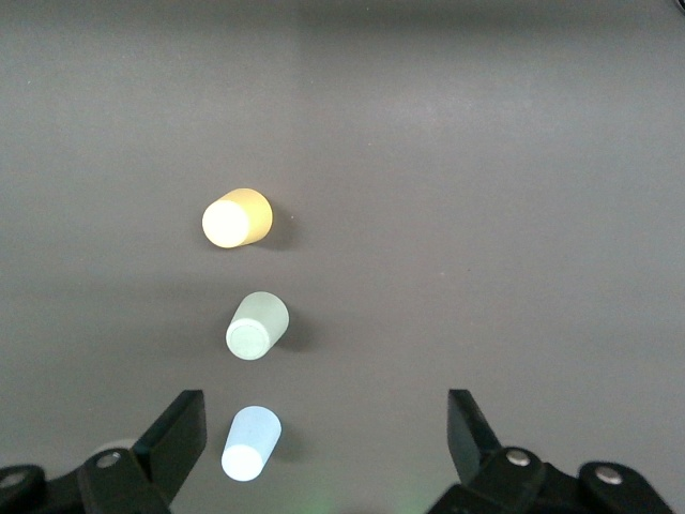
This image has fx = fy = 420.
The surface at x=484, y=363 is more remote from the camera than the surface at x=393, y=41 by 3.7 in.
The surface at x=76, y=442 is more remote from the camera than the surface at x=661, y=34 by 6.1 in.
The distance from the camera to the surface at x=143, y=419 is 25.4 in.
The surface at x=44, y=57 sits 20.8 in from the camera.
